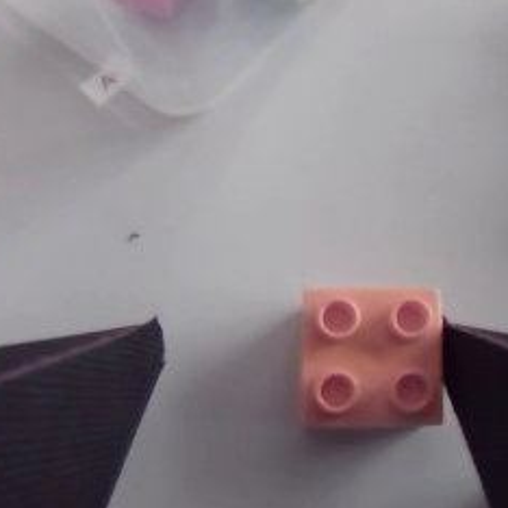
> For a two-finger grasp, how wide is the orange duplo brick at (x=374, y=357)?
0.031 metres
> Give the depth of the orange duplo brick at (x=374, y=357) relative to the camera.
0.101 metres
